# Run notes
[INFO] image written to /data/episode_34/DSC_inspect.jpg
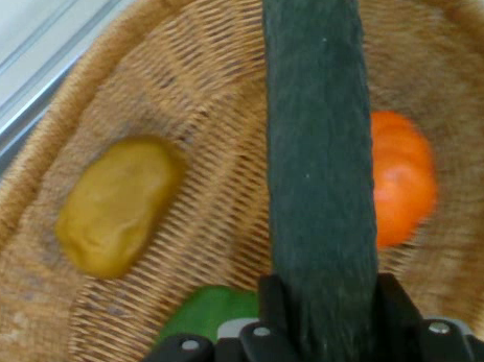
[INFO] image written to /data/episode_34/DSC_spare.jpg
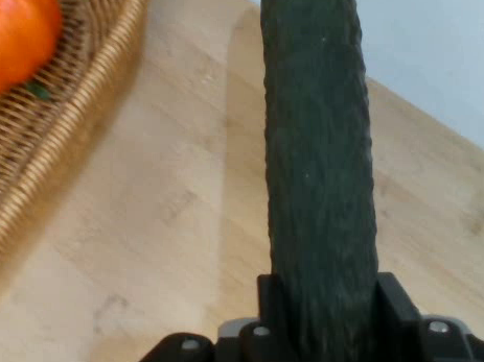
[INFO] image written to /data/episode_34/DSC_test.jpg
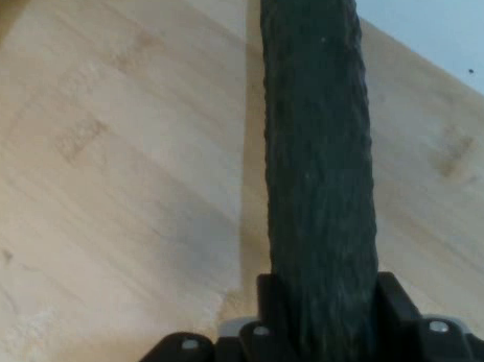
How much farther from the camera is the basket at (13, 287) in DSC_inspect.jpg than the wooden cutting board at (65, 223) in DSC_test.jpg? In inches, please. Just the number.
4.7

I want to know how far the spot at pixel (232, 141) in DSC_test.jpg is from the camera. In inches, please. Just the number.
10.2

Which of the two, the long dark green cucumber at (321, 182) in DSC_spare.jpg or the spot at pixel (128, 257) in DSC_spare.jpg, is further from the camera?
spot at pixel (128, 257) in DSC_spare.jpg

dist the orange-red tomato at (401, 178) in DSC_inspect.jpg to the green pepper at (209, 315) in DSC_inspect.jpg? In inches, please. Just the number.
4.9

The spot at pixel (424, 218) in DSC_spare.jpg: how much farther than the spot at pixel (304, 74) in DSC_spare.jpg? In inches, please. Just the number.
5.9

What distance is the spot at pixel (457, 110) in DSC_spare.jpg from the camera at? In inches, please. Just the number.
14.2

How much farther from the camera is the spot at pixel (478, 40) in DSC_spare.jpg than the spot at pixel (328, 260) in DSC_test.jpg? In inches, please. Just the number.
8.6

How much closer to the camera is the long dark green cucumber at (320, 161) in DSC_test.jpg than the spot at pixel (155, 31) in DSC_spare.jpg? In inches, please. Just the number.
8.3

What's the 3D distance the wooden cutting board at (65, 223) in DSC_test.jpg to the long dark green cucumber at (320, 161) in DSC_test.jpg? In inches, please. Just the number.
4.8

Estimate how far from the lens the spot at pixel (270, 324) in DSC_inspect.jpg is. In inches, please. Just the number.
5.6

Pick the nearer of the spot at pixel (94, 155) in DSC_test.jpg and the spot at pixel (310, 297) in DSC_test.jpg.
spot at pixel (310, 297) in DSC_test.jpg

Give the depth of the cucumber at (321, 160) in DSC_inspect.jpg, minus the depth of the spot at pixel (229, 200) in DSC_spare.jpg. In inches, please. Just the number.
-6.5

